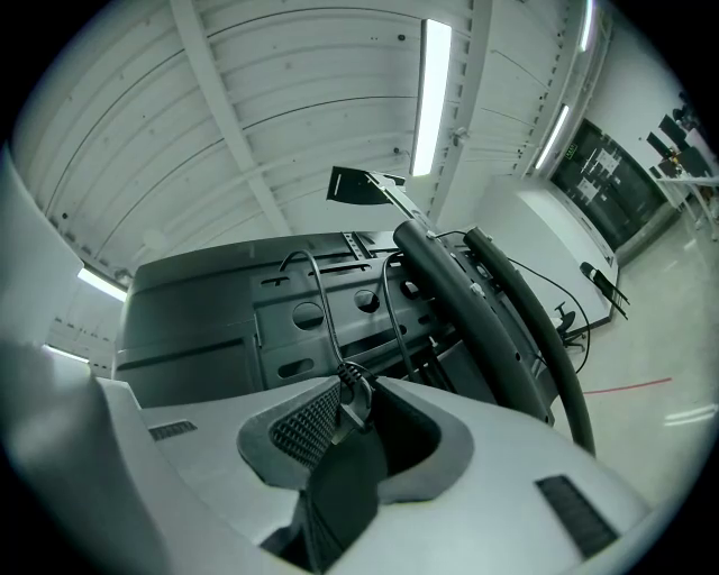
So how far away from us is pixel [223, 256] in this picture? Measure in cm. 28.6 centimeters
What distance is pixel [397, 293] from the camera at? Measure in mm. 207 millimeters
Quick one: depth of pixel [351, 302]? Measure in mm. 182 millimeters
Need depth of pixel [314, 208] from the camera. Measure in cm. 157.2 centimeters
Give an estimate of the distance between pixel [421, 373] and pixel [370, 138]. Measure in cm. 172.0 centimeters
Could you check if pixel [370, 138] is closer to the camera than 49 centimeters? no
